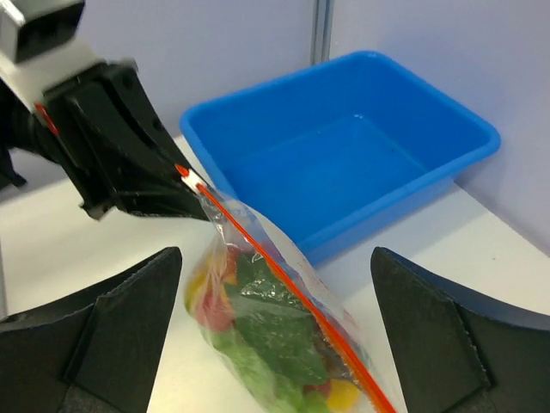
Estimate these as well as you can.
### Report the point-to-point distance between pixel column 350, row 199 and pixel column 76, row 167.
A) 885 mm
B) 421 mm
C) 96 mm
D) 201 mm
B

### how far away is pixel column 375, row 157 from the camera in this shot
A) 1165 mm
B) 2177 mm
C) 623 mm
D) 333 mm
C

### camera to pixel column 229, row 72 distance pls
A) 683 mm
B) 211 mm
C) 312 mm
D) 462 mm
A

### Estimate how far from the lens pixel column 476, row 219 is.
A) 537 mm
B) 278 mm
A

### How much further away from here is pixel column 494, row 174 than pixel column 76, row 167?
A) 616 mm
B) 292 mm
B

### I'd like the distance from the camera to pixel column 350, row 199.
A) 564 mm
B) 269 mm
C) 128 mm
A

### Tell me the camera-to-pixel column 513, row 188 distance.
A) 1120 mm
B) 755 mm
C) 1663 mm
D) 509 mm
D

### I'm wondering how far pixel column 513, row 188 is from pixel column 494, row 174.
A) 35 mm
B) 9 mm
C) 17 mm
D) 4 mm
A

